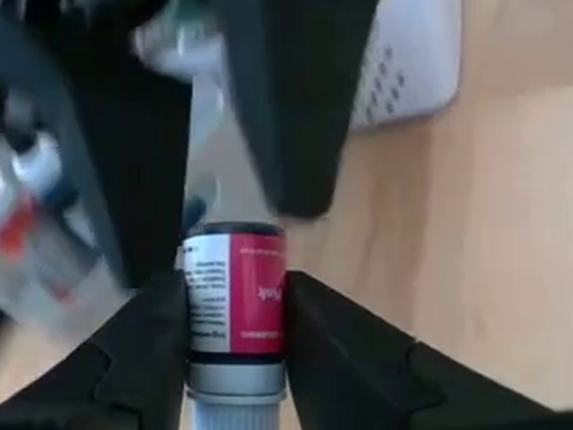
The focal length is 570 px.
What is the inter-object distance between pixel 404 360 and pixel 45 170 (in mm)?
258

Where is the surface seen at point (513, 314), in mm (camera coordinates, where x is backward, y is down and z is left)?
(-228, 36, -81)

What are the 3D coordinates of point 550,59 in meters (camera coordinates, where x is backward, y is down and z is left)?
(-0.306, -0.077, -0.127)

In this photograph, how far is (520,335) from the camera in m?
0.222

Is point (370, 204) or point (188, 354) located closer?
point (188, 354)

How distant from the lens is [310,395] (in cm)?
9.1

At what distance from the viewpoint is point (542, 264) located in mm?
237

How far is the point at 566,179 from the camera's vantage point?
0.257m

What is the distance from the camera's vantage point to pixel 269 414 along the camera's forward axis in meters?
0.098

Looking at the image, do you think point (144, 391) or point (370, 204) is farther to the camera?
point (370, 204)

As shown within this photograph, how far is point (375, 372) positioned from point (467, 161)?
0.759 ft

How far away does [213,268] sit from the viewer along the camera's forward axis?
98mm

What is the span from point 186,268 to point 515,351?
0.157 meters

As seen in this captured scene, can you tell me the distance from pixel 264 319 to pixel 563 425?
0.061m

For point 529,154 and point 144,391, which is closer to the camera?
point 144,391

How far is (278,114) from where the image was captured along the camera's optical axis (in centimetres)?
9.2

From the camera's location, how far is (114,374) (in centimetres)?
6.4

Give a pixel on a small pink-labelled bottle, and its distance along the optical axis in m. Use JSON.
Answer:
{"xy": [232, 308], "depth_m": 0.097}
